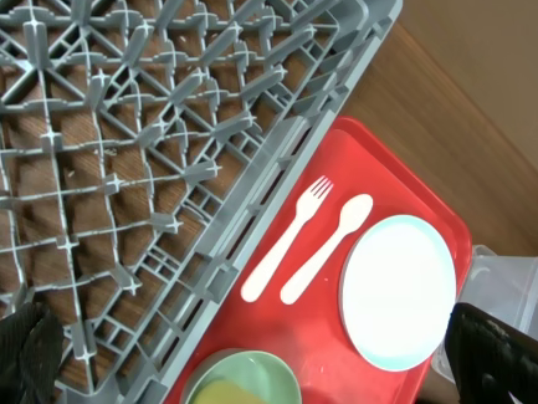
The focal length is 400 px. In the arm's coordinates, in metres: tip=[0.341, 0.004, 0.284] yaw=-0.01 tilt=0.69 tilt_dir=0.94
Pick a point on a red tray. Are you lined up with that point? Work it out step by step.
Red tray: pixel (296, 331)
Spot straight below the gripper: (111, 244)
Gap right in the image ~ 0.196 m
Gap up in the image ~ -0.097 m
Image right, in the arm's axes = (cos(yaw), sin(yaw)) = (cos(-0.01), sin(-0.01)) = (1.000, -0.010)
Image up, in the arm's axes = (-sin(yaw), cos(yaw)) = (0.010, 1.000)
Move = gap right * image right + gap up * image up = 0.196 * (1.000, -0.010) + (-0.097) * (0.010, 1.000) = (0.195, -0.099) m
Goal = tip + move = (0.341, 0.004) + (0.195, -0.099) = (0.536, -0.095) m
Length of the move = sqrt(0.195**2 + (-0.099)**2) = 0.219 m
Lined up (within 0.02 m)? 0.219 >= 0.02, so no
